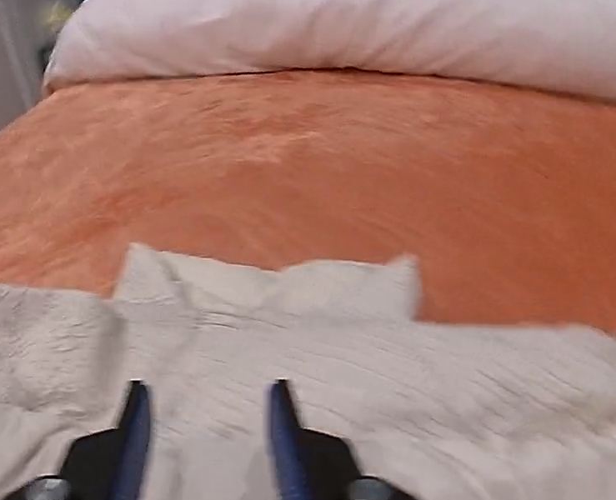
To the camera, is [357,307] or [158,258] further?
[158,258]

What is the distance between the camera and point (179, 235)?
1.586 feet

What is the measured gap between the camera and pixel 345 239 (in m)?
0.460

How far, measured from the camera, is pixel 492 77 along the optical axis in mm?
769

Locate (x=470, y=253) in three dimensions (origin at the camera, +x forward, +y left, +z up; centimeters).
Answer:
(43.0, -14.2, -0.3)

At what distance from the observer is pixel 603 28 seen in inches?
26.35

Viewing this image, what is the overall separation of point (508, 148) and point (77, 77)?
0.851m

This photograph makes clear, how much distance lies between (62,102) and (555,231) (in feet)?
2.847

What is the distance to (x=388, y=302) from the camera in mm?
325

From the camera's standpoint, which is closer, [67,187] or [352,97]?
[67,187]

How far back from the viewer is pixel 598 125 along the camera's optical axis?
64.4 centimetres

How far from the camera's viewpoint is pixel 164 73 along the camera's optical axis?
0.925 metres

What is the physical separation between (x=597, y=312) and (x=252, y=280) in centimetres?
27.5

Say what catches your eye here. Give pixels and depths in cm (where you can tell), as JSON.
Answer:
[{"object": "large white crinkled garment", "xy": [376, 384]}, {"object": "white duvet", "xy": [417, 18], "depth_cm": 75.5}, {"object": "orange bedspread", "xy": [376, 171], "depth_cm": 55.8}]

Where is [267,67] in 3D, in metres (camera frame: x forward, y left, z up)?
(0.885, 0.065, 0.330)

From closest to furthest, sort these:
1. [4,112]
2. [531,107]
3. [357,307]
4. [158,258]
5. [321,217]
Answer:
[357,307] < [158,258] < [321,217] < [531,107] < [4,112]

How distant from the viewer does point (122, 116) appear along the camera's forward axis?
30.90 inches

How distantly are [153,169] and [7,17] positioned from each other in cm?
143.3
